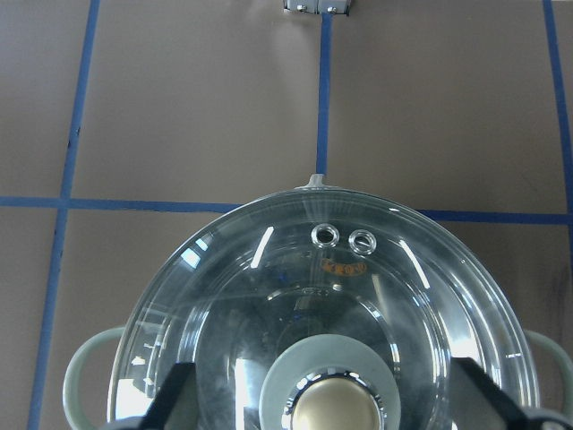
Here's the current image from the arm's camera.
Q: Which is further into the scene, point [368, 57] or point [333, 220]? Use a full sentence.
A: From the camera's viewpoint, the farther of point [368, 57] and point [333, 220] is point [368, 57].
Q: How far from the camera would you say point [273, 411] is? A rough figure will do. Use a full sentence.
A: Point [273, 411] is at a depth of 20 centimeters.
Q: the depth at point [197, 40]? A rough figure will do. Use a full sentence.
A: Point [197, 40] sits 43 centimeters from the camera.
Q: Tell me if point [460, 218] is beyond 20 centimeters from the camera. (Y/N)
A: Y
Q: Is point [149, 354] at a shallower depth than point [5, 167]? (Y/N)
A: Y
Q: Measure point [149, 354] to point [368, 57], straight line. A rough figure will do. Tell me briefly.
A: Straight-line distance, point [149, 354] to point [368, 57]: 34 centimeters.
